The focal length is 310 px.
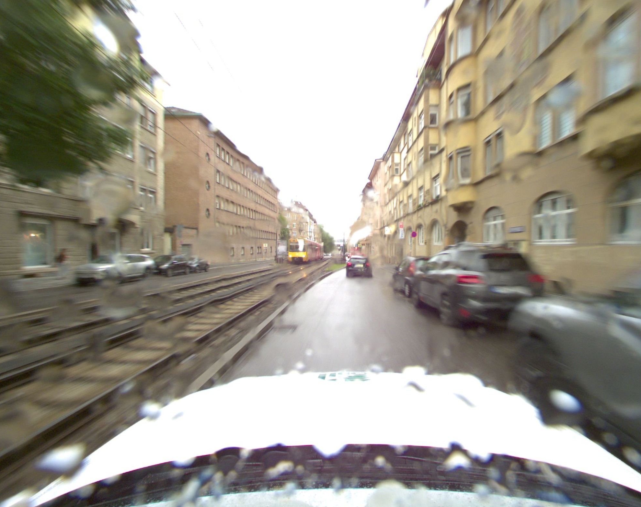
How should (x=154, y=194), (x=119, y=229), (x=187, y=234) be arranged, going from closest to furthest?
(x=119, y=229) < (x=154, y=194) < (x=187, y=234)

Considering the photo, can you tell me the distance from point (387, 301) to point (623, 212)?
262 inches

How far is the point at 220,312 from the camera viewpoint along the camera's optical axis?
905 cm

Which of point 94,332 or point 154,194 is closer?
point 94,332

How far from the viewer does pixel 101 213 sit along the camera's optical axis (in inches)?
825

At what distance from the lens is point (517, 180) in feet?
38.3

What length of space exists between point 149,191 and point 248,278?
13773 millimetres

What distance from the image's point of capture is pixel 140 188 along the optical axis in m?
26.4

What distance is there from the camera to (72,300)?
1113 centimetres

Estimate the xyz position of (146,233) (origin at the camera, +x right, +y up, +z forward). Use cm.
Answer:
(-1478, 169, 2795)

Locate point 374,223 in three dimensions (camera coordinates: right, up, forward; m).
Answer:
(10.36, 5.60, 59.01)

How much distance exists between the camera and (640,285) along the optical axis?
212 centimetres

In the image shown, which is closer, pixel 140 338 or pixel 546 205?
pixel 140 338

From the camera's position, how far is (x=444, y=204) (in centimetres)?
2012

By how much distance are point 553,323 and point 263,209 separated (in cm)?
6465

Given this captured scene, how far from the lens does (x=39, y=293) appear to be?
543 inches

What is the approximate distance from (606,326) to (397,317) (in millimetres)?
5469

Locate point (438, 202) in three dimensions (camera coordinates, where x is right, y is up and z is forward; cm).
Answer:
(843, 358, 2189)

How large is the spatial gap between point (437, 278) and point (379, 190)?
54.7 m

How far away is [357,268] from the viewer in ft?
65.9

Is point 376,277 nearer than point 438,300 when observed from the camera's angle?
No

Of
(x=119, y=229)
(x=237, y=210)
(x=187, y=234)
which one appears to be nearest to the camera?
(x=119, y=229)

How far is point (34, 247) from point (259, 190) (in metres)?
44.9
